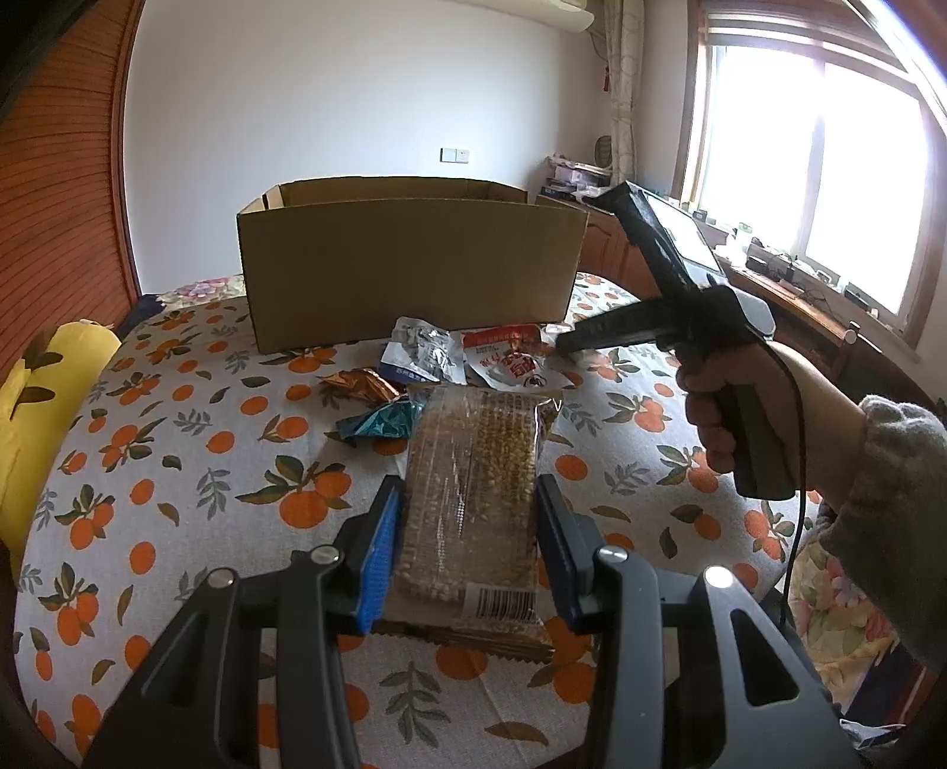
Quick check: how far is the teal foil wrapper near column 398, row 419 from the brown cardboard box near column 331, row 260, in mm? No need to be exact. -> 139
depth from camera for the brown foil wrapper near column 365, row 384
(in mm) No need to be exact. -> 236
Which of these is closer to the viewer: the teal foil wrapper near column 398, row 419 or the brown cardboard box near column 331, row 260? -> teal foil wrapper
